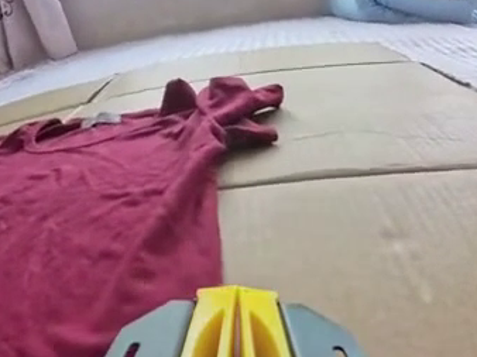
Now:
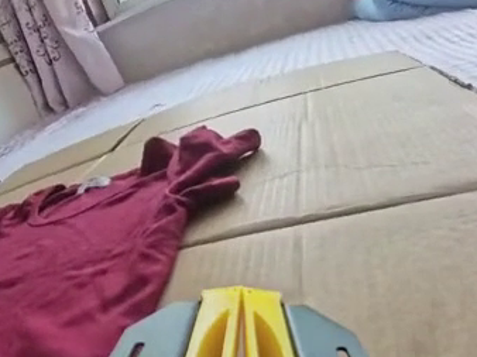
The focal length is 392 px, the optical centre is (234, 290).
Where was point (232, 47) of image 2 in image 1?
[196, 25]
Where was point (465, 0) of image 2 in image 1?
[448, 14]
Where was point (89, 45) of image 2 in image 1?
[46, 4]
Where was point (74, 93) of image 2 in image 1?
[20, 53]
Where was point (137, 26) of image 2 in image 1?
out of view
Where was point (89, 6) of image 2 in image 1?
out of view
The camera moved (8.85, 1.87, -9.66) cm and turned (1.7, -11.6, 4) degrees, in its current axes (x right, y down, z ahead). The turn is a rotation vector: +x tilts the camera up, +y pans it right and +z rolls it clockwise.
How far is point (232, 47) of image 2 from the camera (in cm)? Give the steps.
Match in image 1: (196, 25)
Lens distortion: too large to triangulate
Estimated depth ≈ 189.1 cm
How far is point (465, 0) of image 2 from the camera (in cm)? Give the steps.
Match in image 1: (448, 14)
Lens distortion: too large to triangulate
Estimated depth ≈ 118.0 cm
